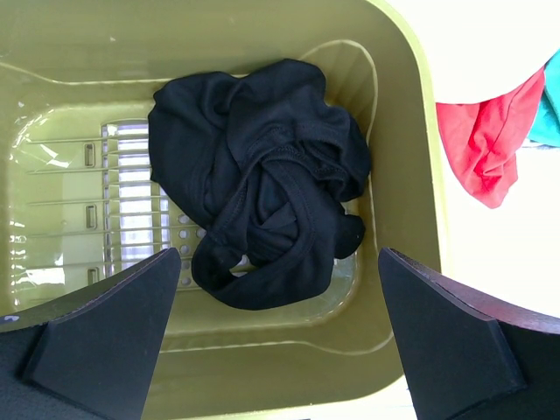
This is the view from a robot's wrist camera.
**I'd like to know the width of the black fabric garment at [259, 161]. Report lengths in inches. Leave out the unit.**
7.1

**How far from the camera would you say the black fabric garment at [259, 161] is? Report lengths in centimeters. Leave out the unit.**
28.3

